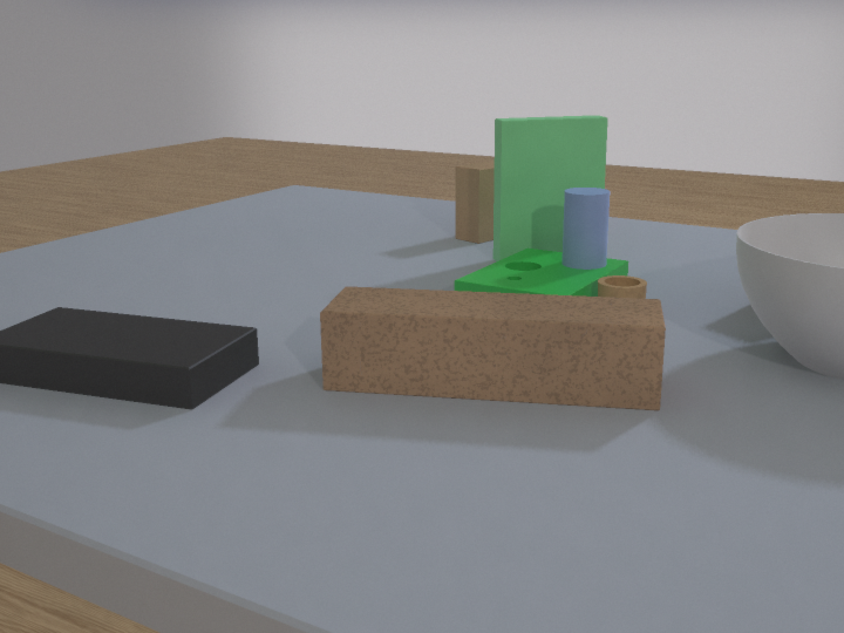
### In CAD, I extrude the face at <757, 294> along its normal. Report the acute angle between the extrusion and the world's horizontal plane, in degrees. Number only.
20

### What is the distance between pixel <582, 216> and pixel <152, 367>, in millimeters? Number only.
336

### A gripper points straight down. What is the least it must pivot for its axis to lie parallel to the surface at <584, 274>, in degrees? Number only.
89

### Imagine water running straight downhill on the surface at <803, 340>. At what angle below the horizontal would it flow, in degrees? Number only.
55

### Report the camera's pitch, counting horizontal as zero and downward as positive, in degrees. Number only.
17

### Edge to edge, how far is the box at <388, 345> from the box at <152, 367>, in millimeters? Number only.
48

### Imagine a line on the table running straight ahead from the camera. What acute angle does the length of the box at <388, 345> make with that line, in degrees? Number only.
79

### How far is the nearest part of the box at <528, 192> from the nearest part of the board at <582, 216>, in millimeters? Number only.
10

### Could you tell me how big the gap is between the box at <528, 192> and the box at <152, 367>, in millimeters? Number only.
280

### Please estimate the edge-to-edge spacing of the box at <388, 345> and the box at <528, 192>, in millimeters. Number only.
239

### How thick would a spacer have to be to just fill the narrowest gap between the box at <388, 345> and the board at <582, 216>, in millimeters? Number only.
99

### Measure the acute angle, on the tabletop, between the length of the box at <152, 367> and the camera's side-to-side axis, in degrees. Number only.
19

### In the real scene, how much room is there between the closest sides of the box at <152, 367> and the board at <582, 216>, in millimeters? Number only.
174

